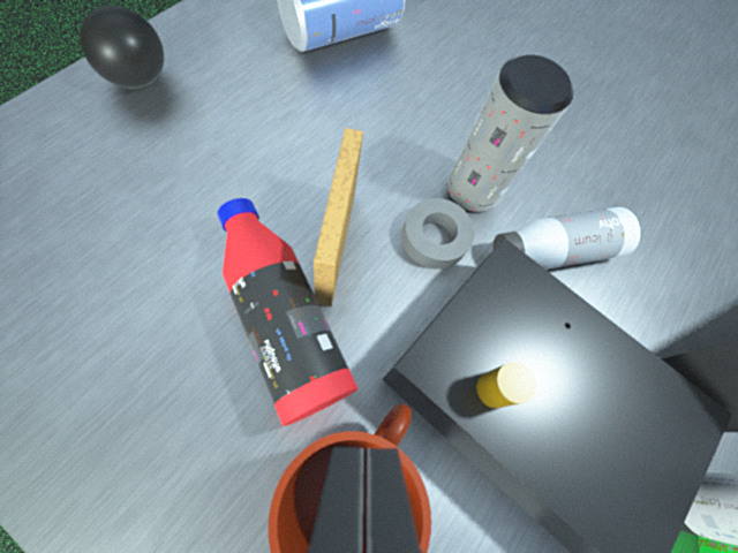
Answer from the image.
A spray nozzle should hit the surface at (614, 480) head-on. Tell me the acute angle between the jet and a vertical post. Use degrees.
0 deg
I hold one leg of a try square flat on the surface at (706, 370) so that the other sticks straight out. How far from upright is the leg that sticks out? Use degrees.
90 deg
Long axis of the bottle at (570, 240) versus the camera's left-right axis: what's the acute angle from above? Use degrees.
12 deg
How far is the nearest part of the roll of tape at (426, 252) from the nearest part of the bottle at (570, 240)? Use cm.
2 cm
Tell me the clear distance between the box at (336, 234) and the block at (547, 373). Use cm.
7 cm
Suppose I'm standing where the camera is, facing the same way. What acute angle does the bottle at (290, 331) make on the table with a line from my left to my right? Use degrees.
64 deg
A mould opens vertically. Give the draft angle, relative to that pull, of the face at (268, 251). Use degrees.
73 deg
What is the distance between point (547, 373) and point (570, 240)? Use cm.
12 cm
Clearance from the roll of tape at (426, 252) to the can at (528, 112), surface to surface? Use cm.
1 cm
